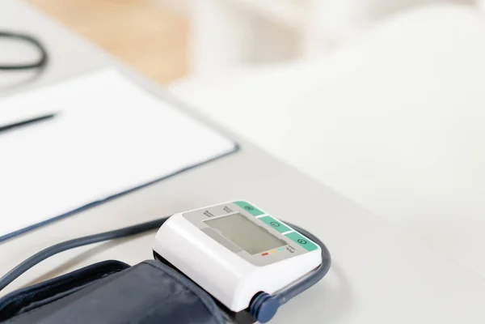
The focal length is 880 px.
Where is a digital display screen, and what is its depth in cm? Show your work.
Pixel: (245, 233)
Opposite edges: (204, 220), (284, 245)
Size in pixels = √((284 − 204)² + (245 − 220)²) = 84 px
Actual size ≈ 6.3 cm
Depth = focal length × actual size ÷ size in pixels = 880 × 6.3 ÷ 84 = 66.0 cm
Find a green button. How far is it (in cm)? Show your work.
Pixel: (301, 240)
Opposite edges: (288, 233), (316, 249)
Size in pixels = √((316 − 288)² + (249 − 233)²) = 32 px
Actual size ≈ 2.4 cm
Depth = focal length × actual size ÷ size in pixels = 880 × 2.4 ÷ 32 = 66.0 cm
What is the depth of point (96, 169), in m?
0.794
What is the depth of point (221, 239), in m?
0.649
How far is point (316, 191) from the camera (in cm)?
78.6
